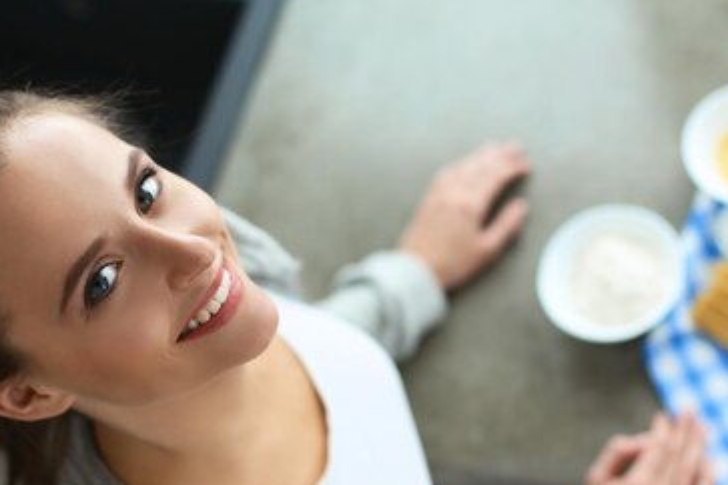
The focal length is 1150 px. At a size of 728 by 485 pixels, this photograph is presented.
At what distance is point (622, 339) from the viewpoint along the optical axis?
104cm

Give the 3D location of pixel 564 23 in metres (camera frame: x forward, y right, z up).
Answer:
(1.25, 0.22, 0.24)

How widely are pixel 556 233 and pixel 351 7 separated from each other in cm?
38

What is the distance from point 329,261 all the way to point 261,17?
1.04 ft

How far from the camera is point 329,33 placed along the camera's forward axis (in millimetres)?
1317

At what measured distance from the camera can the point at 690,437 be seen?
996 mm

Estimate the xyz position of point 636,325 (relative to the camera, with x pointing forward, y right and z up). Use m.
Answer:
(1.04, 0.25, -0.08)

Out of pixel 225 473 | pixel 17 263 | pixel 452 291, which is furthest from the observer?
pixel 452 291

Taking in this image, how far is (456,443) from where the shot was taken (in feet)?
3.49

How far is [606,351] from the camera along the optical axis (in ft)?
3.49

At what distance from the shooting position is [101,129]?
83cm

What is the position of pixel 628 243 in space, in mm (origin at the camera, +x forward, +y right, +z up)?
(1088, 251, -1)

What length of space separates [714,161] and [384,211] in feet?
1.11

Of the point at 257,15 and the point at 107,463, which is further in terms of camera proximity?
the point at 257,15

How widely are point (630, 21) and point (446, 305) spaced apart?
37 centimetres

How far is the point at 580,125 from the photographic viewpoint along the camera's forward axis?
118 centimetres

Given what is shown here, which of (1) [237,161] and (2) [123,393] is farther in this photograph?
(1) [237,161]

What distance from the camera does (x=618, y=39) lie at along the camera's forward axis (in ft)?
3.98

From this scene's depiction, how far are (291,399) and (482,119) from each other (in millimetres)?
390

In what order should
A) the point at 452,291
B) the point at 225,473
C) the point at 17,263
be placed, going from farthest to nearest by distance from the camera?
the point at 452,291, the point at 225,473, the point at 17,263

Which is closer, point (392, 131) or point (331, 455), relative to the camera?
point (331, 455)

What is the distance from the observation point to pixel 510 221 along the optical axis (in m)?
1.14

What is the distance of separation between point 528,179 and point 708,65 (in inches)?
8.5
